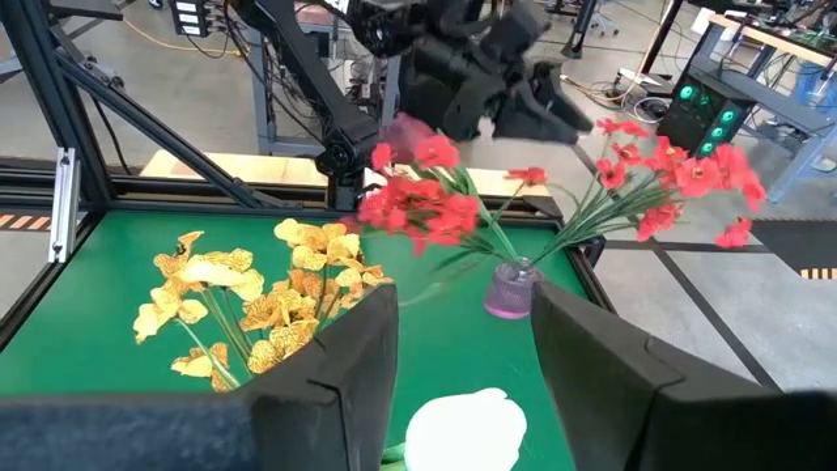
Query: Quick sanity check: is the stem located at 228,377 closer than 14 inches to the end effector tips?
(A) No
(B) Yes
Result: (B) Yes
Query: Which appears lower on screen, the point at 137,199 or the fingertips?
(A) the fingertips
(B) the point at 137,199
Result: (A) the fingertips
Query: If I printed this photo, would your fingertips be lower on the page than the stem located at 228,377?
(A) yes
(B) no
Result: (B) no
